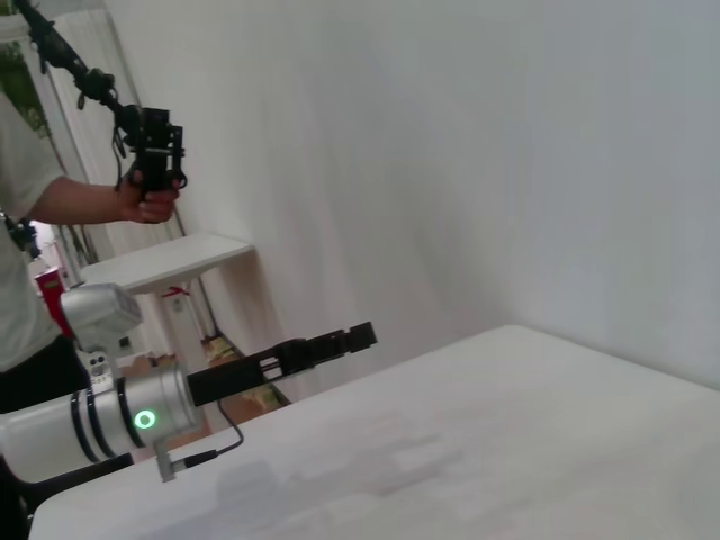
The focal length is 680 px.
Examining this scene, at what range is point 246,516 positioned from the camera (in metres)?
0.579

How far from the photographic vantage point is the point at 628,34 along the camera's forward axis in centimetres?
56.1

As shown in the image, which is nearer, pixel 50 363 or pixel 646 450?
pixel 646 450

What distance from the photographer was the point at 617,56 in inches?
22.82

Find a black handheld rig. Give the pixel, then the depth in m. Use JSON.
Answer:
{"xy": [152, 156], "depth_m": 1.026}

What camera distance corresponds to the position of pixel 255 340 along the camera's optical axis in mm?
2448

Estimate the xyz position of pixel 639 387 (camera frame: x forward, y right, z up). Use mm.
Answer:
(633, 250, -107)

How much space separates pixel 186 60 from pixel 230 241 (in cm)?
57.0

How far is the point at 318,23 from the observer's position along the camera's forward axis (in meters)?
1.080

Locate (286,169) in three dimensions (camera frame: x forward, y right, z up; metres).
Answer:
(1.481, -0.178, 0.223)

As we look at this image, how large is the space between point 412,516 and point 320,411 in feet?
0.775

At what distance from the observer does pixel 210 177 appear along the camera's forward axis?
219.4cm

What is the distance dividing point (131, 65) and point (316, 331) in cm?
175.2

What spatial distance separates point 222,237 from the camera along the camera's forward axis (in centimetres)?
232.7

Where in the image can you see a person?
(20, 163)

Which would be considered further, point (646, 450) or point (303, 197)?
point (303, 197)

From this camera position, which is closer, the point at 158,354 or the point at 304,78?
the point at 304,78

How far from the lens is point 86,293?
1.536 feet

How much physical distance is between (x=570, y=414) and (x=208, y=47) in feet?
4.649
